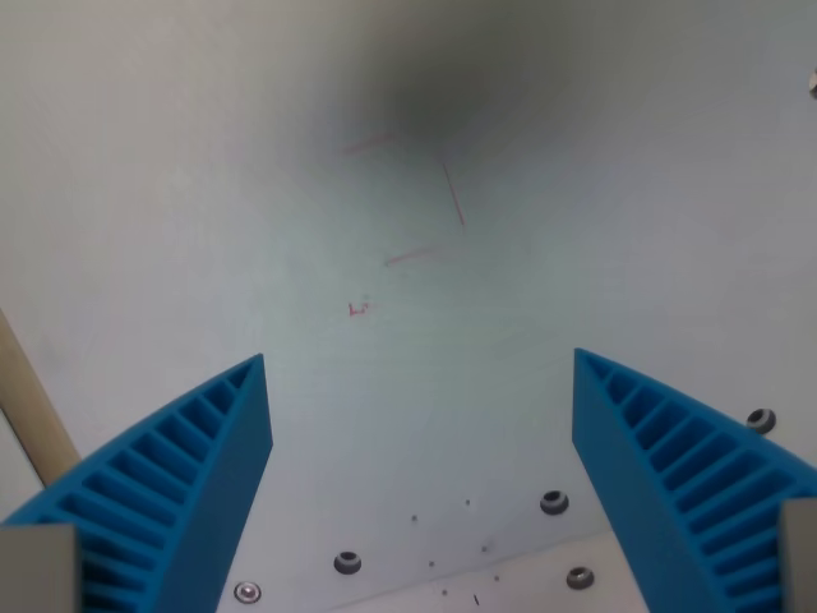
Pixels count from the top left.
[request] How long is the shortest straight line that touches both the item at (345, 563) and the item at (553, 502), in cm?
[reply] 11.9
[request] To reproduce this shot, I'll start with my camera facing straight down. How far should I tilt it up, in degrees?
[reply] 18
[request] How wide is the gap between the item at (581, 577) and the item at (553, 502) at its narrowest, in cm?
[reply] 4.2
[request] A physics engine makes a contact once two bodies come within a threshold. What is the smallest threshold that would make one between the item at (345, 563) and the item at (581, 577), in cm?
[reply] 13.4
